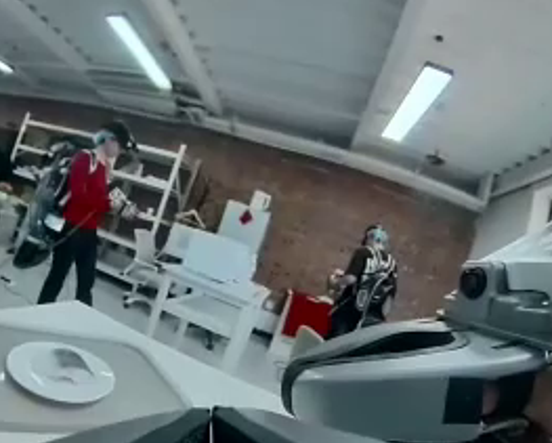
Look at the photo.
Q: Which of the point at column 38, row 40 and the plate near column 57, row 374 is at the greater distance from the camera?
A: point at column 38, row 40
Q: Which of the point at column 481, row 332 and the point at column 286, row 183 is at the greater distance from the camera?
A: point at column 286, row 183
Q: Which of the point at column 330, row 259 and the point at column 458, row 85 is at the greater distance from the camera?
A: point at column 330, row 259
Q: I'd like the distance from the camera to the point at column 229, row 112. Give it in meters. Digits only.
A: 4.5
